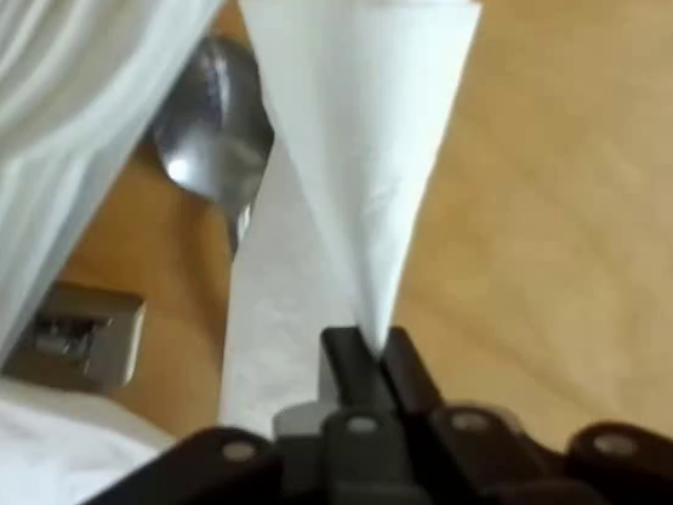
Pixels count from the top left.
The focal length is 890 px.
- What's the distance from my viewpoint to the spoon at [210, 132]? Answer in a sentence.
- Seen from the camera, the spoon at [210, 132] lies at a depth of 0.251 metres.
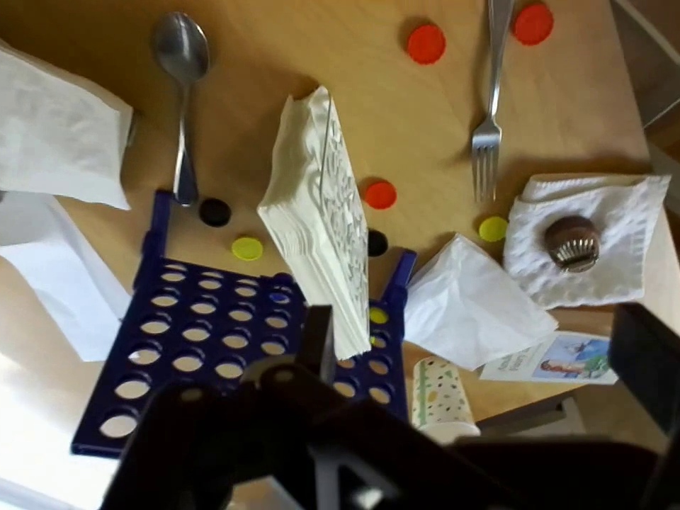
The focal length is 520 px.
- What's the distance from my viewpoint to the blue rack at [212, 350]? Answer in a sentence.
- Seen from the camera, the blue rack at [212, 350] lies at a depth of 0.467 metres.
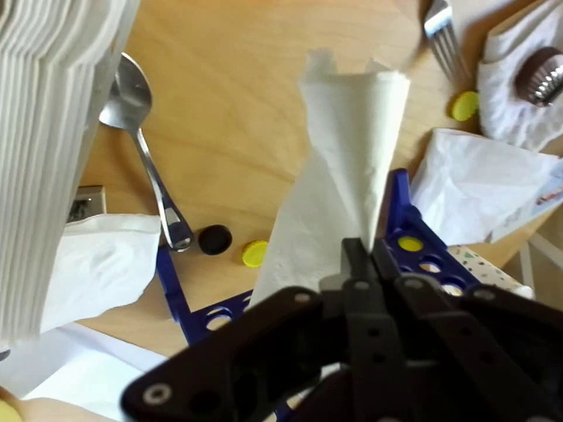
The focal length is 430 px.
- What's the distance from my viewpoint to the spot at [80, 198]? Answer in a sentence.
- Seen from the camera, the spot at [80, 198] lies at a depth of 0.322 metres.
